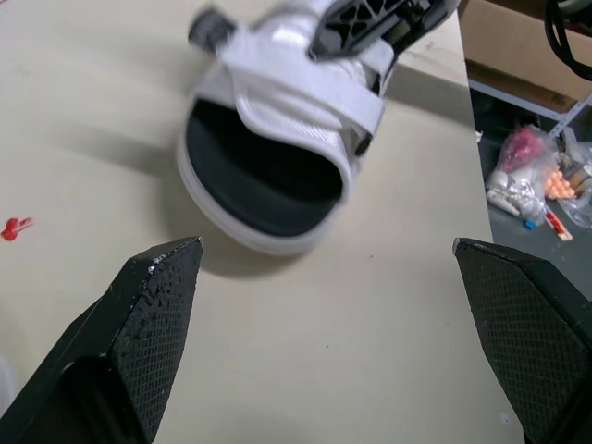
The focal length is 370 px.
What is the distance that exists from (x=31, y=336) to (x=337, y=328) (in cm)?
13.0

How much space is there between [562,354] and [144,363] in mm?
72

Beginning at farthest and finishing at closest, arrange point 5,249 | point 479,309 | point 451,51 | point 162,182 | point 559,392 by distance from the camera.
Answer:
point 451,51, point 162,182, point 5,249, point 479,309, point 559,392

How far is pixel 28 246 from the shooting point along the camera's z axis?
169 mm

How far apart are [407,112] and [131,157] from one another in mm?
228

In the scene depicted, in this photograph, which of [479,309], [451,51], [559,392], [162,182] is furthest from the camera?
[451,51]

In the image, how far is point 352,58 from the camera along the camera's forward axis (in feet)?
0.649

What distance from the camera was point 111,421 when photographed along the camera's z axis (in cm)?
5.9

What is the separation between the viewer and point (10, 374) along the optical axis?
131mm

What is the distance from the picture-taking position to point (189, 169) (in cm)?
18.0

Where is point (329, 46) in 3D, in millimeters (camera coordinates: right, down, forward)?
(15, -92, 194)

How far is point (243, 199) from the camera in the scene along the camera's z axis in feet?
0.584

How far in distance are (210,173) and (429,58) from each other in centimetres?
32.9

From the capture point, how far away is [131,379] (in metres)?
0.061

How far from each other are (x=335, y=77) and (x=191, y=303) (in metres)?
0.144

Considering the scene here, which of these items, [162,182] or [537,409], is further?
[162,182]

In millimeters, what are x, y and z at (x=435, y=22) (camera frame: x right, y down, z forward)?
(84, -124, 228)

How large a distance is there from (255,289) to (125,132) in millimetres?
130

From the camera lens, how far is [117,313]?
6.1 cm

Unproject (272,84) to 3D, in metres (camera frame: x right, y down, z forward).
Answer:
(-0.014, -0.068, 0.182)

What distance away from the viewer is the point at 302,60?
18.8cm

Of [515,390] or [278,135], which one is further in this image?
[278,135]

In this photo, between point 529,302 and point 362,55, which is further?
point 362,55
